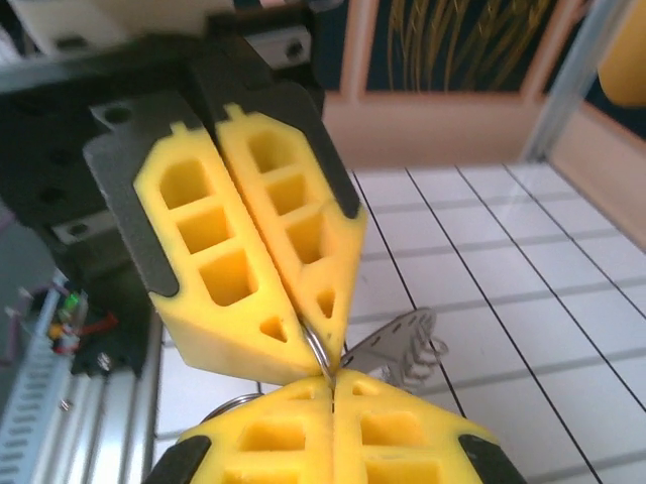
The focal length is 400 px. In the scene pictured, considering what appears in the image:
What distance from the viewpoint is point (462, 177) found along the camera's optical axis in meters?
0.722

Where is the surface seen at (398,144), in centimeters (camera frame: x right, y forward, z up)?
(14.5, 76.3, 19.4)

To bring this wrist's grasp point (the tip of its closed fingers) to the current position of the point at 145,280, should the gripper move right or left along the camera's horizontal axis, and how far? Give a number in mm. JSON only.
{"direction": "left", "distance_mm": 37}

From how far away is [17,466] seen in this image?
33.9 cm

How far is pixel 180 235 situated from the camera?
8.3 centimetres

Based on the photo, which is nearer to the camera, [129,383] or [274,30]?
[274,30]

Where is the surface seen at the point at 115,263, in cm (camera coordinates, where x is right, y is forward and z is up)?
(-19.9, 38.0, -1.7)

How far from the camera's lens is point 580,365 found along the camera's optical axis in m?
0.455

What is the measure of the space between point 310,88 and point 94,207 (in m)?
0.081

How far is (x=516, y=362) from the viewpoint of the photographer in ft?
1.483

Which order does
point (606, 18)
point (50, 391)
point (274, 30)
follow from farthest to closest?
point (606, 18) → point (50, 391) → point (274, 30)

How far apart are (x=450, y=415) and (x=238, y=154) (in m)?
0.070

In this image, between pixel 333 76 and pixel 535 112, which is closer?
pixel 333 76

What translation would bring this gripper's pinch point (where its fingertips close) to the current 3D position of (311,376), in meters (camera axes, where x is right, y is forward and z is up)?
(-0.004, -0.008, 0.006)

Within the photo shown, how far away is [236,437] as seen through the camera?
0.212ft

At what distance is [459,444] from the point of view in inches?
2.36

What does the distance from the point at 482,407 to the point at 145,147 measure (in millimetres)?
427

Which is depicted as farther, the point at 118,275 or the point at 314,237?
the point at 118,275

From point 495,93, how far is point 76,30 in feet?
2.560

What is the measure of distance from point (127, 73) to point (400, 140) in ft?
2.333

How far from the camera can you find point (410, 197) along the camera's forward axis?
66.8 centimetres

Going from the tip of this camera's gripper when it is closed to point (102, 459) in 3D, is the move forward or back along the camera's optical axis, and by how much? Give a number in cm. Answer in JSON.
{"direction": "forward", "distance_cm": 25.5}

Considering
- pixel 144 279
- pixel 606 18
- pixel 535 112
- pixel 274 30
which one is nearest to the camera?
pixel 144 279

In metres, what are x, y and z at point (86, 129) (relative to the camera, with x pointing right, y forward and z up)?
(-0.059, 0.098, 0.029)

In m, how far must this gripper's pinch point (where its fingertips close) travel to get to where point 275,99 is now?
0.073

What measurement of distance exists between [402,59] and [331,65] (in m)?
0.121

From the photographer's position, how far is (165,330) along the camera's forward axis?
0.448 m
